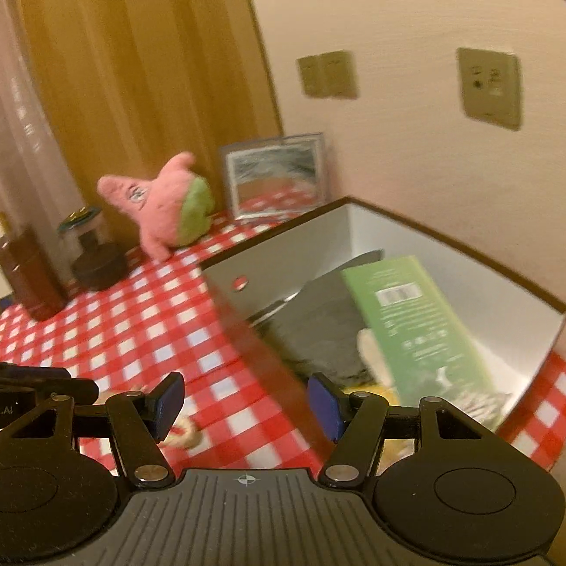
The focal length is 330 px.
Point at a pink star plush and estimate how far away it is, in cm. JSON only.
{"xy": [164, 209], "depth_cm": 61.9}
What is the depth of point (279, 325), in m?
0.393
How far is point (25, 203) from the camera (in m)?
1.246
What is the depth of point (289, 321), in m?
0.389
